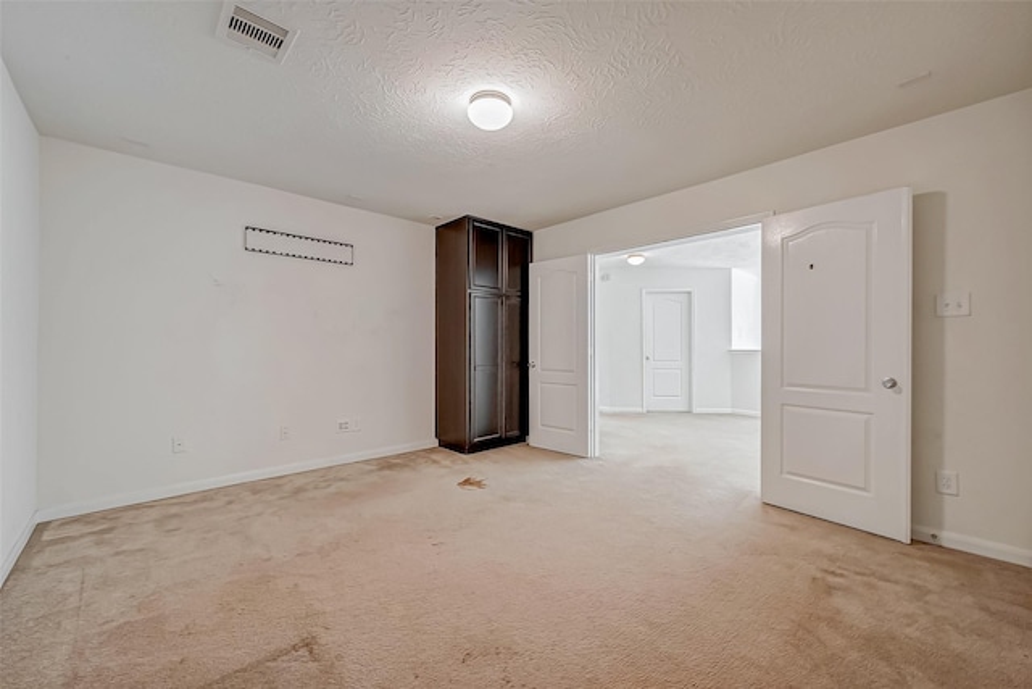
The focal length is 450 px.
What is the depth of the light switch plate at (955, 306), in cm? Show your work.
Endpoints: (935, 304), (970, 304)
True size ≈ 19.7 cm
Size in pixels = 970 - 935 = 35 px
Distance from the camera = focal length · true size / size in pixels = 450 · 19.7 / 35 = 253.3 cm
